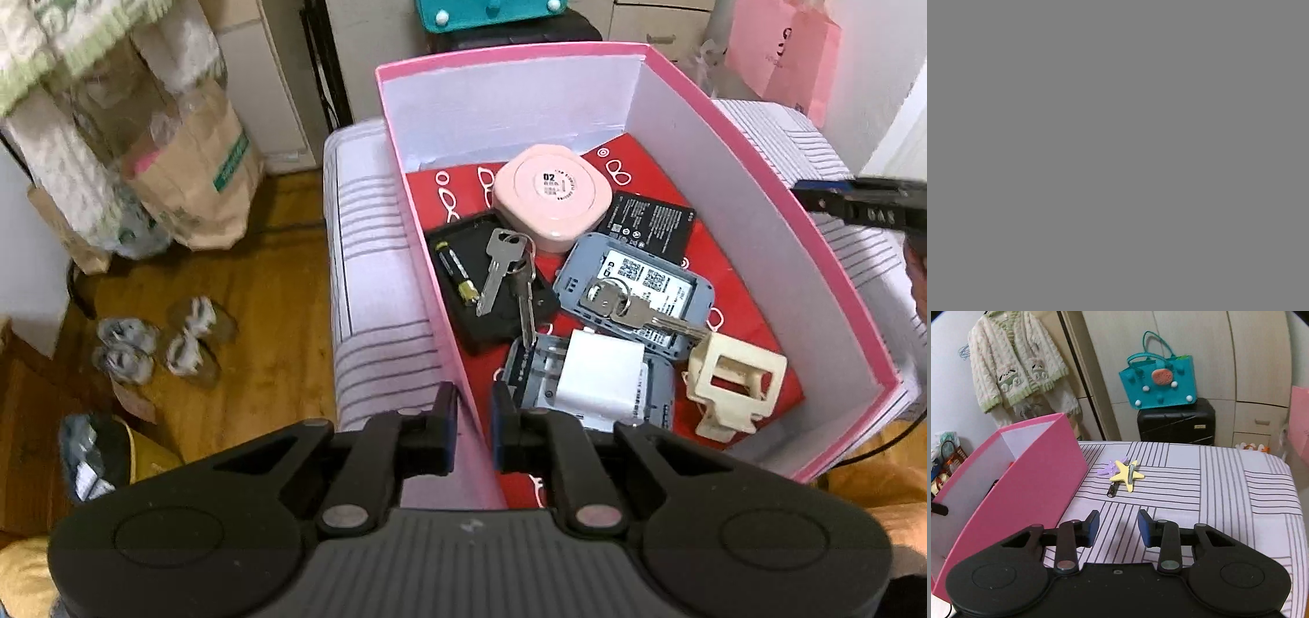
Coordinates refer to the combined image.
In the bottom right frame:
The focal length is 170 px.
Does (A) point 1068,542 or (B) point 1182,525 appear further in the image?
(B) point 1182,525

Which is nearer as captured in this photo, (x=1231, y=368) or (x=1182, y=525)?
(x=1182, y=525)

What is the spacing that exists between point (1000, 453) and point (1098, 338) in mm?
794

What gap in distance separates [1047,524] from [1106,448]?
0.194m

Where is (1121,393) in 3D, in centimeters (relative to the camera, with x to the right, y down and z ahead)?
(2.4, -46.0, 93.1)

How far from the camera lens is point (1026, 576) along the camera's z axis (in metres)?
0.046

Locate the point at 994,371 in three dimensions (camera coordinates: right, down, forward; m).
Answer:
(-0.651, -0.552, 0.642)

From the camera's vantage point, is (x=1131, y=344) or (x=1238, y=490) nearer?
(x=1238, y=490)

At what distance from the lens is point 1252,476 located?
0.209m

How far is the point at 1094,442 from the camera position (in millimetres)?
379

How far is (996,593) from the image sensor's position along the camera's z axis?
0.035 metres

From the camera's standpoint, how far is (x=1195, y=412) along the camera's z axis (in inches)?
26.09

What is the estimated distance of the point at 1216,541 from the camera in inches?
2.92

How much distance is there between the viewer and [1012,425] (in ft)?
0.993

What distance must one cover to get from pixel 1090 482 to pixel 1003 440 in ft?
0.781

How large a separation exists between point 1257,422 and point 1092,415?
1124 mm

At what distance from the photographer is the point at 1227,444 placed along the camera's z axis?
91.1cm
